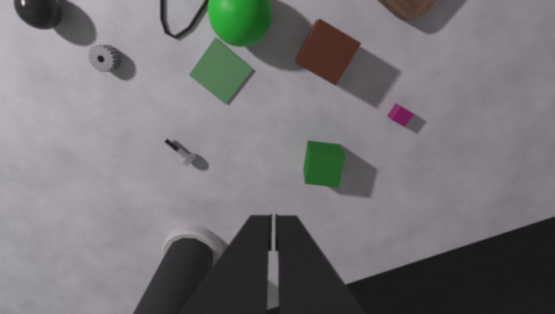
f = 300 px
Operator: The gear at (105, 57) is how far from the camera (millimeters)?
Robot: The camera is 357 millimeters from the gear at (105, 57).
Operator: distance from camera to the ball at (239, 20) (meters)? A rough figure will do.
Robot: That's 0.29 meters.
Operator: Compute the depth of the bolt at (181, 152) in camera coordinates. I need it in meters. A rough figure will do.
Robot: About 0.41 meters.
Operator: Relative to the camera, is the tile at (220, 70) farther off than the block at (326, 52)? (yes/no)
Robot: yes
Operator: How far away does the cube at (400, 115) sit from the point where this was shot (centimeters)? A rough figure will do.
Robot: 37 centimeters, roughly.
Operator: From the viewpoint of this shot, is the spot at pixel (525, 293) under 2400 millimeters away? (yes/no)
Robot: yes
